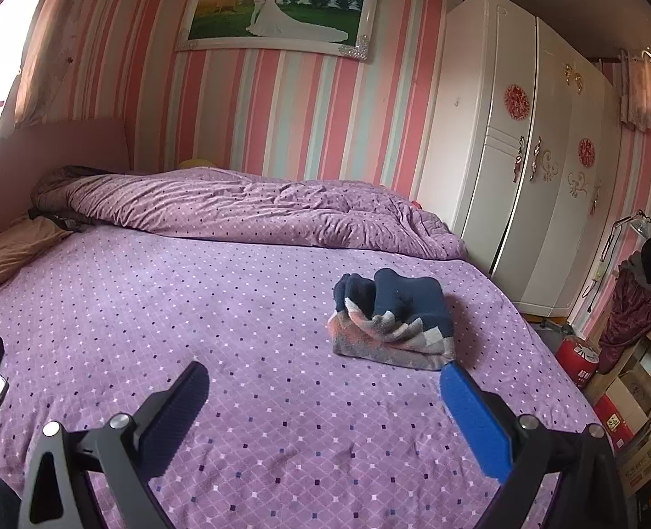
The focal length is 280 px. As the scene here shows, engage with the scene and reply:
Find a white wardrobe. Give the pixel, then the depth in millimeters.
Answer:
(520, 160), 1277 millimeters

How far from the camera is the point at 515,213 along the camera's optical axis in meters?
1.402

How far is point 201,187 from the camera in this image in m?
1.068

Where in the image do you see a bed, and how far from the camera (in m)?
[230,326], 0.590 m

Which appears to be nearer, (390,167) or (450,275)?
(450,275)

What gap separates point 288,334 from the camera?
60.3 centimetres

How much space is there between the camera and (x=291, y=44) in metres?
1.455

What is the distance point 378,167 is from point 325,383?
171.3cm

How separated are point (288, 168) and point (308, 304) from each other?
1394 millimetres

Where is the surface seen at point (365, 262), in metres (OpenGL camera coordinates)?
(0.143, 0.009, -1.026)

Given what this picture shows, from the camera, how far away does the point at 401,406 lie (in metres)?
0.440

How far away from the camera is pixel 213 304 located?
0.651 m

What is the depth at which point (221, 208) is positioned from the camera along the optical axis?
40.00 inches

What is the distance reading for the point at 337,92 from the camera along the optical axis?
1656 mm

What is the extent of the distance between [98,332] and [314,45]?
76.03 inches

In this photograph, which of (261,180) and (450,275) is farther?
(261,180)

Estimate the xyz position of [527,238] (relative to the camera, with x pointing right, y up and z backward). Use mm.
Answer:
(1291, 183, -1478)

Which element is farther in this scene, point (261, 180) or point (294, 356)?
point (261, 180)

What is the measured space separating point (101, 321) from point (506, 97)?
76.85 inches
